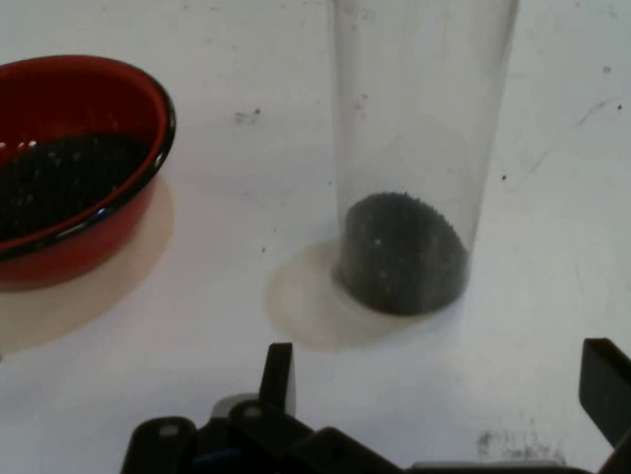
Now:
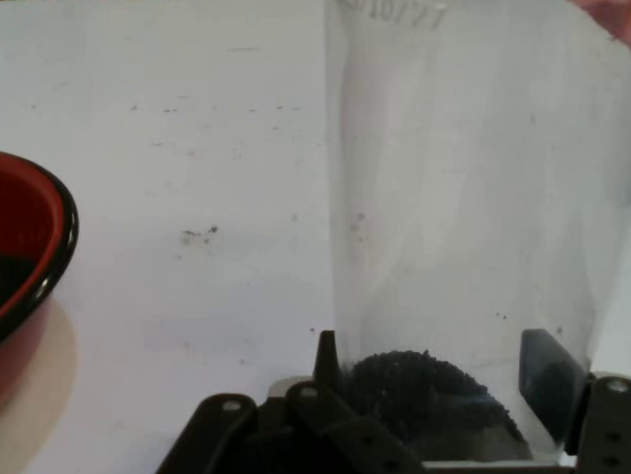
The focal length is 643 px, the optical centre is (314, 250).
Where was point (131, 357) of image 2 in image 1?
[209, 203]
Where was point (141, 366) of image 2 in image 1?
[217, 209]
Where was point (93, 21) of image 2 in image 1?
out of view
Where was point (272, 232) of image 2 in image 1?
[301, 113]
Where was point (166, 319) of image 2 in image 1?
[230, 178]
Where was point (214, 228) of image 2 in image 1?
[258, 111]
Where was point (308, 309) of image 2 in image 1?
[327, 170]
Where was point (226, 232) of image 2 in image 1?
[268, 113]
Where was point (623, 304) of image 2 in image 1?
[549, 162]
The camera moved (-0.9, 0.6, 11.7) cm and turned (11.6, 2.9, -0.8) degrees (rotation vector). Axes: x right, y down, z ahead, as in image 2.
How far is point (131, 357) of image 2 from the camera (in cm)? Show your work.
Same point in image 1: (209, 203)
Lens distortion: small
Corrected for the turn = (209, 203) rotated by (-11.6, -2.9, 0.8) degrees = (174, 332)
Parallax in x = 174 - 131 = 43 px
Pixels from centre = 174 - 314 = -140 px
Depth = (focal length × move right - pixels from centre × move ahead) / parallax = (643 × (-0.9) - (-140) × 11.7) / 43 = (-578.7 - (-1638)) / 43 = 1059.3 / 43 = 24.6 cm
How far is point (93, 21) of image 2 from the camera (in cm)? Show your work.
Same point in image 1: out of view, so can't triangulate
Depth ≈ 60.5 cm
